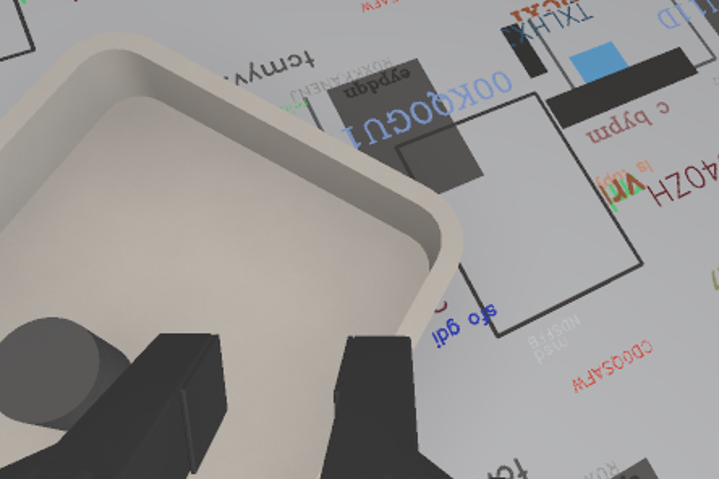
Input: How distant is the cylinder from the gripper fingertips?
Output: 3 inches
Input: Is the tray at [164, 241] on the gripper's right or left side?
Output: left
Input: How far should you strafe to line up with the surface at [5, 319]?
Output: 4 inches to the left
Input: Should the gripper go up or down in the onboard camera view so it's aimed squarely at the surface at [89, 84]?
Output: up
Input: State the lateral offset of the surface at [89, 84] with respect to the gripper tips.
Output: 3 inches to the left
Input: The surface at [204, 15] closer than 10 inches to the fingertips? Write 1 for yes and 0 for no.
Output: 1
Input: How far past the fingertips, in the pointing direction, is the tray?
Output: 4 inches
